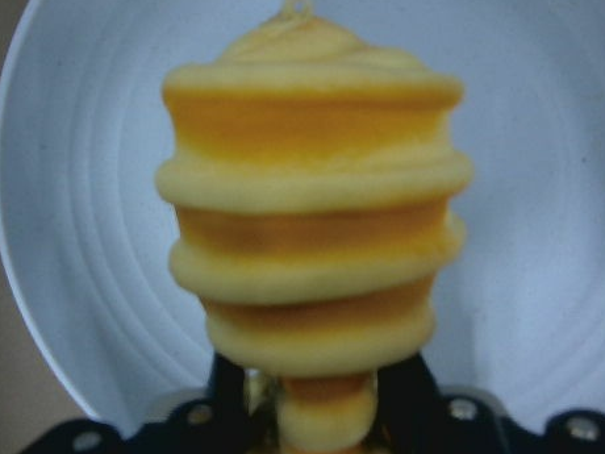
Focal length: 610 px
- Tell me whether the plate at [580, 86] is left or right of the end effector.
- right
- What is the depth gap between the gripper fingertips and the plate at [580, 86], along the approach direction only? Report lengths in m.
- 0.018 m
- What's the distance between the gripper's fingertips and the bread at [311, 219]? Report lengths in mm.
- 67 mm
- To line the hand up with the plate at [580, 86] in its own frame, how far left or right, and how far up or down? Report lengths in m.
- right: 0.075 m; up: 0.071 m
